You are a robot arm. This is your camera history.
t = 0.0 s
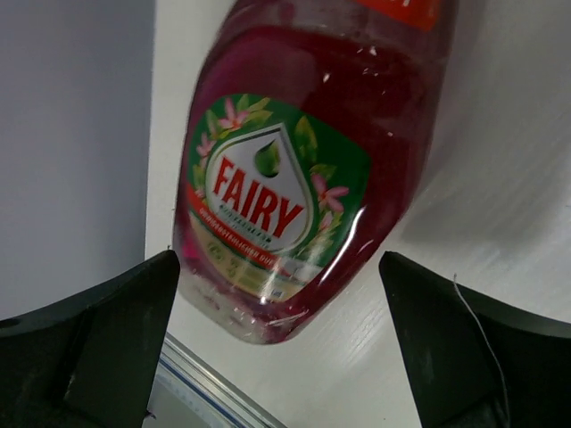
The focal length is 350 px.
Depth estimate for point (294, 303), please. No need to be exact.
14 cm
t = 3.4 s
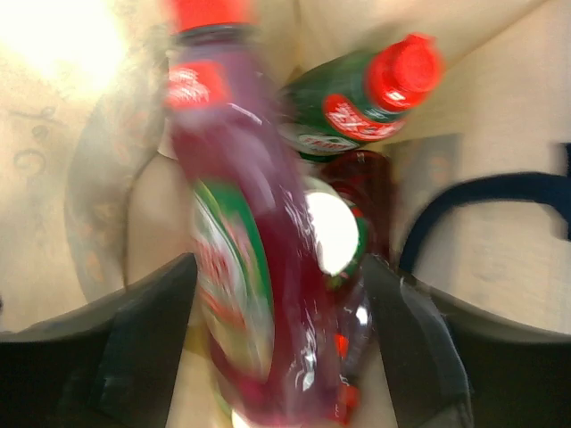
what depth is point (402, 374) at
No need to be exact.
10 cm
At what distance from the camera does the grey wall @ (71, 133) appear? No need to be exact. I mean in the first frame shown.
21 cm
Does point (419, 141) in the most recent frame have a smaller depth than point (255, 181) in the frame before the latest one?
No
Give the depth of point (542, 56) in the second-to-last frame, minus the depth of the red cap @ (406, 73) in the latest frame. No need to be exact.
-5 cm
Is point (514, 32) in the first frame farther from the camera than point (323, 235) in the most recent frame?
No
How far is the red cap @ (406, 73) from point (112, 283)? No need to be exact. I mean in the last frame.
22 cm
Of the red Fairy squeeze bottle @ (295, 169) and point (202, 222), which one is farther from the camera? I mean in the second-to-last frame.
Point (202, 222)
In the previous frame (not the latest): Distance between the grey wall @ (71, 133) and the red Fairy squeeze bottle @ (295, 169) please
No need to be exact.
17 cm
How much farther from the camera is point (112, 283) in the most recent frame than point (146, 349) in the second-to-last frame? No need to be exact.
12 cm
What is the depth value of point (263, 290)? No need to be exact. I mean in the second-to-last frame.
14 cm
